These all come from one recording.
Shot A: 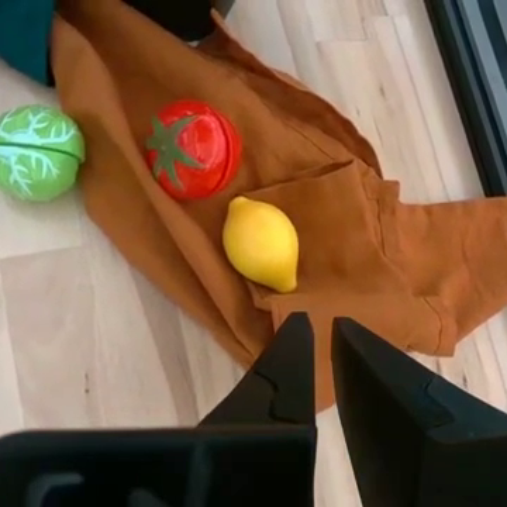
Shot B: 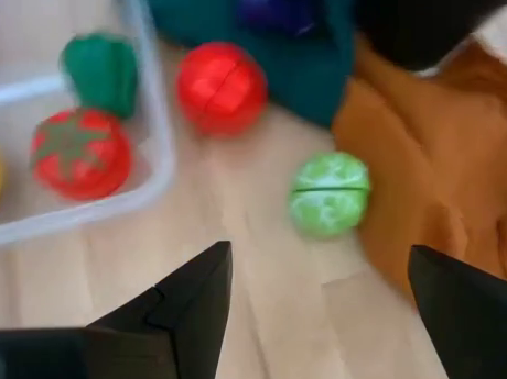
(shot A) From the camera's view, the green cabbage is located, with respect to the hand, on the left.
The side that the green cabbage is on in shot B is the right.
